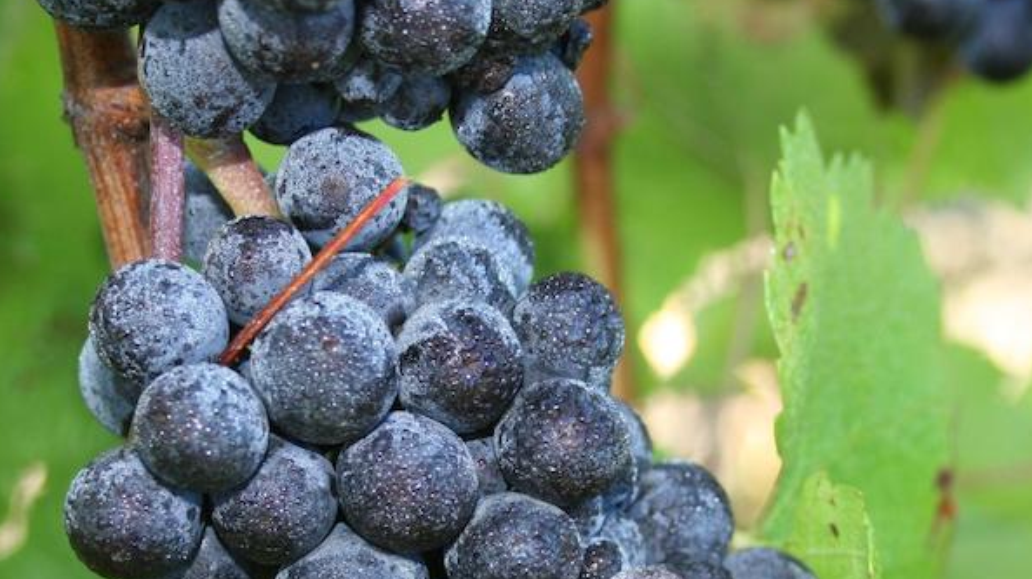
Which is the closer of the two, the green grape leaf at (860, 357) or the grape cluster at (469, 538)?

the grape cluster

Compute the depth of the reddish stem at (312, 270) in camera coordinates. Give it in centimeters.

roughly 23.5 centimeters

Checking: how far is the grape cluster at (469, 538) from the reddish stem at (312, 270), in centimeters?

roughly 2.7 centimeters

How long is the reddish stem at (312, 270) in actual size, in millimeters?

roughly 23 millimeters

